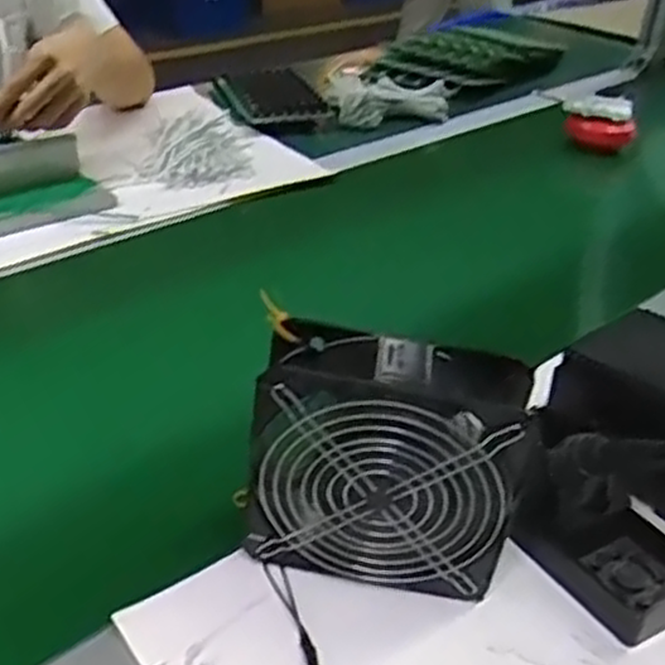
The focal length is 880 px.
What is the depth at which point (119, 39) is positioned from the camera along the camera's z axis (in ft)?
3.67

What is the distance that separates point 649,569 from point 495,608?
0.10 metres

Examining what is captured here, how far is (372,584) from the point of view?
526 millimetres

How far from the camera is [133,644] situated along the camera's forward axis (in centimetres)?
47.8

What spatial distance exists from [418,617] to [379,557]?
0.137ft

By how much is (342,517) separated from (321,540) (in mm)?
24

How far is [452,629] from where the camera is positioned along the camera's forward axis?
0.51 meters

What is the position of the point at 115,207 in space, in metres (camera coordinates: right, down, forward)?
(-0.231, -0.133, 0.926)

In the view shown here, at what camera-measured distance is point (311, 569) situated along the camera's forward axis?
0.53m

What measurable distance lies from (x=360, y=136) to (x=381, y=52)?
272 millimetres

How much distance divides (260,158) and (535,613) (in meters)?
0.68

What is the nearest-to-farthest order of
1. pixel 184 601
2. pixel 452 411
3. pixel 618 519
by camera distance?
pixel 452 411
pixel 184 601
pixel 618 519

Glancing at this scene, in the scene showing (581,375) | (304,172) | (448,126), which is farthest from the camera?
(448,126)

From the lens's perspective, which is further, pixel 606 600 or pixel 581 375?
pixel 581 375

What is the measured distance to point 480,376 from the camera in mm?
492

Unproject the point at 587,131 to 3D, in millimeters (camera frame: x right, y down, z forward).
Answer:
(330, -260, 1151)

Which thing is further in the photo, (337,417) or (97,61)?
(97,61)

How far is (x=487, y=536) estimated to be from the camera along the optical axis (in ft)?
1.65

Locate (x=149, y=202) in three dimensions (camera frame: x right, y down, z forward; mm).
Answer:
(-199, -141, 945)

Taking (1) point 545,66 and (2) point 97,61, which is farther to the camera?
(1) point 545,66

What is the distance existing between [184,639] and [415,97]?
896mm

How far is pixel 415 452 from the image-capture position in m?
0.47

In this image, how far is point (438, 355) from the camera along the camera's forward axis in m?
0.49
